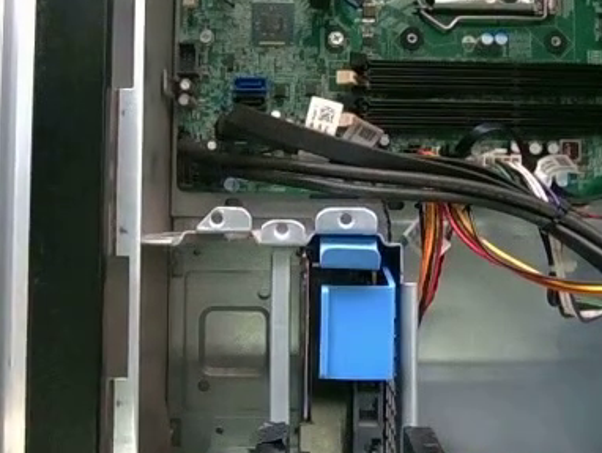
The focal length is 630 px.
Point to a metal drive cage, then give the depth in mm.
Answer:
(221, 335), 327 mm
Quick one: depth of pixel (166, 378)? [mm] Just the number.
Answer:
317
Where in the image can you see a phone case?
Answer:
not in this picture
